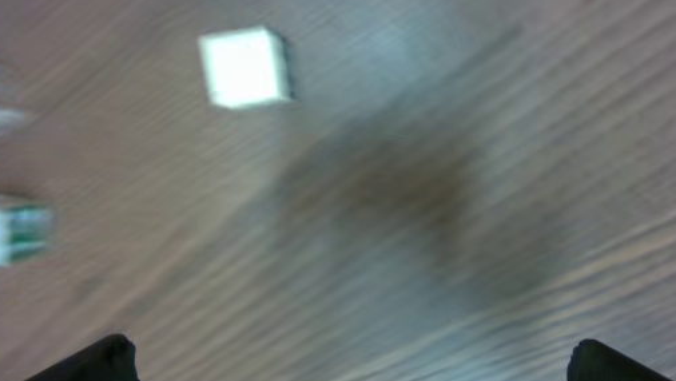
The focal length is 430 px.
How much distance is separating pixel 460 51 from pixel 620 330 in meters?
0.159

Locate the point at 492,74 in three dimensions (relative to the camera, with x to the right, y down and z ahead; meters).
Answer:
(0.071, -0.054, 0.197)

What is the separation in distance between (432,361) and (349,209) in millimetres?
91

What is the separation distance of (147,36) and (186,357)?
0.545ft

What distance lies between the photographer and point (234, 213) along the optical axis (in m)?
0.222

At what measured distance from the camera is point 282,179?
8.53 inches

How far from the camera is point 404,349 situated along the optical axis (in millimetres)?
221

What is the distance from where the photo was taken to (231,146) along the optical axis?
0.713ft

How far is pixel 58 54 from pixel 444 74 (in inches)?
7.42

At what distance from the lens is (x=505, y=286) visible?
0.689ft

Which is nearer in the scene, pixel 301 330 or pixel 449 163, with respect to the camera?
pixel 449 163

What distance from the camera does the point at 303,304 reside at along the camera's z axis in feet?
0.735

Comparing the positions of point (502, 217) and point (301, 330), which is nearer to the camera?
point (502, 217)

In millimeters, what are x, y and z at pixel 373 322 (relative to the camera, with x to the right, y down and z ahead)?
(18, 68, 221)

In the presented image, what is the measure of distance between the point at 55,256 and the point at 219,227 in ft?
0.304

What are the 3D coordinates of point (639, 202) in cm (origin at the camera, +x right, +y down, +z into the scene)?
(14.3, 0.6, 19.6)

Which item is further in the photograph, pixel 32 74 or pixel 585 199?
pixel 32 74

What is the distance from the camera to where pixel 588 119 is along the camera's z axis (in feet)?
0.638

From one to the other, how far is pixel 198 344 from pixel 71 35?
168 millimetres

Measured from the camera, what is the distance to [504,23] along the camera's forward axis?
0.194 meters

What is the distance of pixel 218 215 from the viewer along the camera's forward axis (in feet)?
0.732
